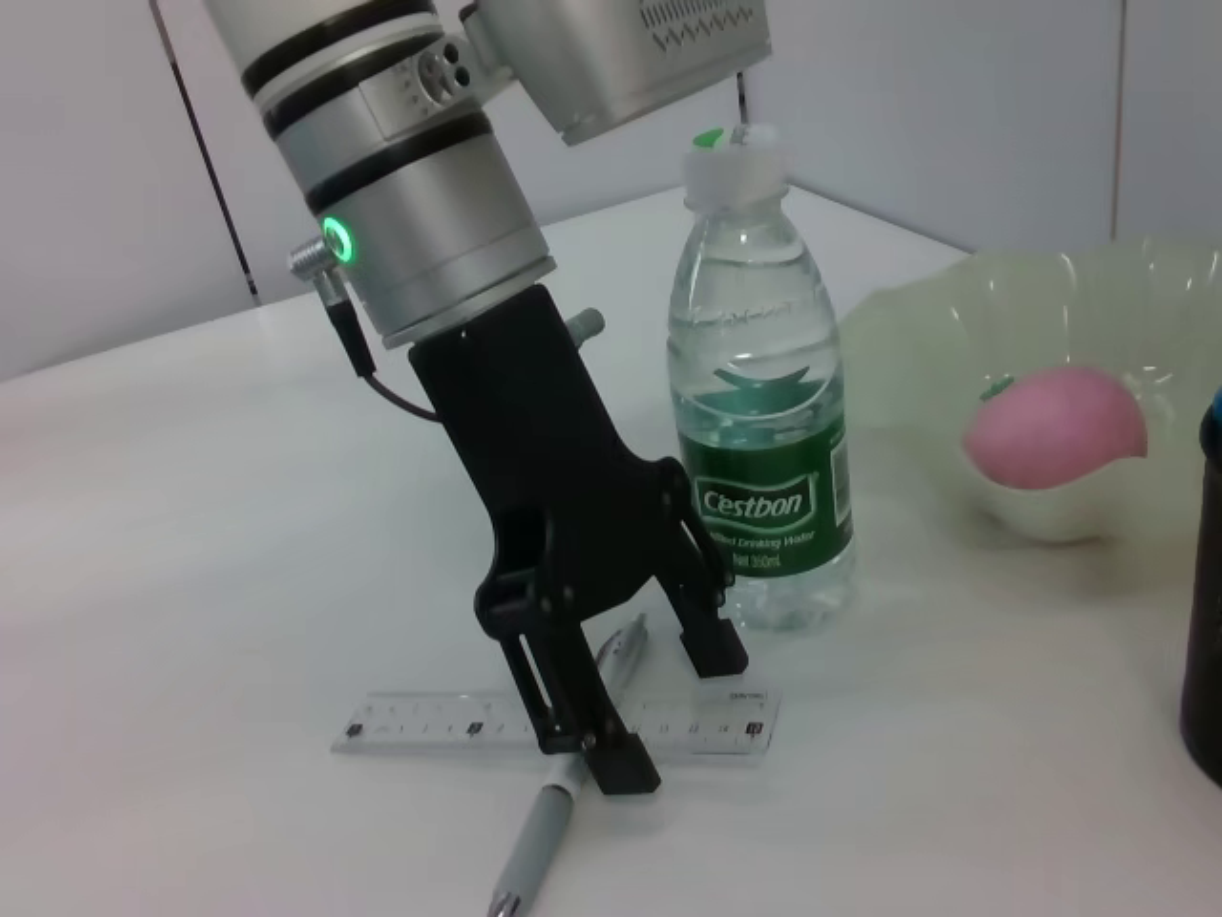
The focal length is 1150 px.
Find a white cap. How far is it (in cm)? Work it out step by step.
Location: (736, 163)
Endpoints: (686, 173), (783, 162)
Apparent size = sqrt((783 - 686)**2 + (173 - 162)**2) = 98 px
True size ~ 3.0 cm
Distance from the camera = focal length * true size / apparent size = 1150 * 3.0 / 98 = 35.2 cm
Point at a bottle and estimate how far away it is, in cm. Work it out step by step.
Location: (757, 373)
Endpoints: (724, 131), (790, 629)
Apparent size = sqrt((790 - 724)**2 + (629 - 131)**2) = 502 px
True size ~ 17.9 cm
Distance from the camera = focal length * true size / apparent size = 1150 * 17.9 / 502 = 41.0 cm
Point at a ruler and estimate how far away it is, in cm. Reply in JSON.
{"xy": [715, 721], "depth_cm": 39.7}
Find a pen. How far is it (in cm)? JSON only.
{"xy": [548, 816], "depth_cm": 36.0}
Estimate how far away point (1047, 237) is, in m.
0.652
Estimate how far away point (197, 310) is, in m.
0.872
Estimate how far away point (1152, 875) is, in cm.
31.7
